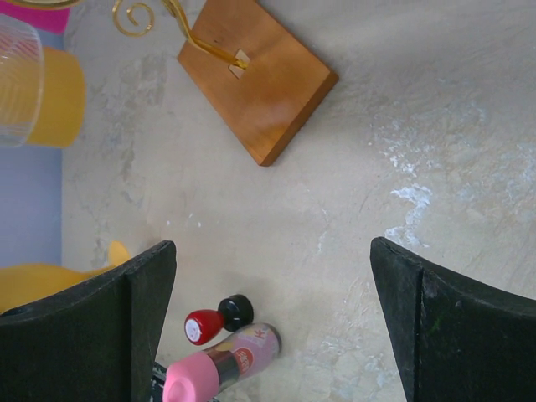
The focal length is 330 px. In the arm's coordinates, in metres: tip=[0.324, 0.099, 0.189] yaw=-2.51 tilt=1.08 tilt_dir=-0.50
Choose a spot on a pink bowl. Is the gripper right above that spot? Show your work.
Pink bowl: at (53, 21)
Going straight down, the gripper lands at: (397, 227)
Error right in the image ≈ -0.258 m
Error up in the image ≈ 0.198 m
Image right, in the arm's axes = (cos(yaw), sin(yaw)) = (cos(-2.51), sin(-2.51)) = (-0.807, -0.590)
Image up, in the arm's axes = (-sin(yaw), cos(yaw)) = (0.590, -0.807)
Move = error right · image right + error up · image up = -0.258 · (-0.807, -0.590) + 0.198 · (0.590, -0.807) = (0.325, -0.008) m
Target = tip + move = (0.324, 0.099) + (0.325, -0.008) = (0.649, 0.091) m
Distance to move = √(0.325² + (-0.008)²) = 0.325 m
Lined up (within 0.02 m)? 0.325 ≥ 0.02, so no
